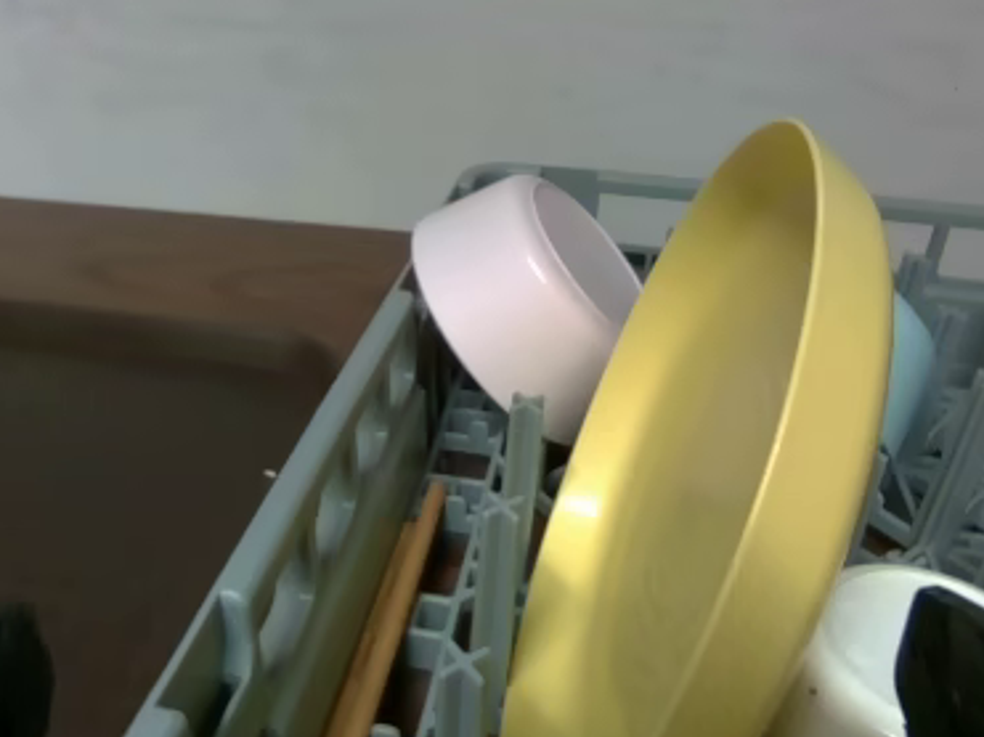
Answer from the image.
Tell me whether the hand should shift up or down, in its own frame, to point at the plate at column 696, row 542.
It's down in the gripper's frame.
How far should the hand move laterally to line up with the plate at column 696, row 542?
Best guess: 0.065 metres right.
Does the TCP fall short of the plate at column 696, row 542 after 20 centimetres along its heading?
No
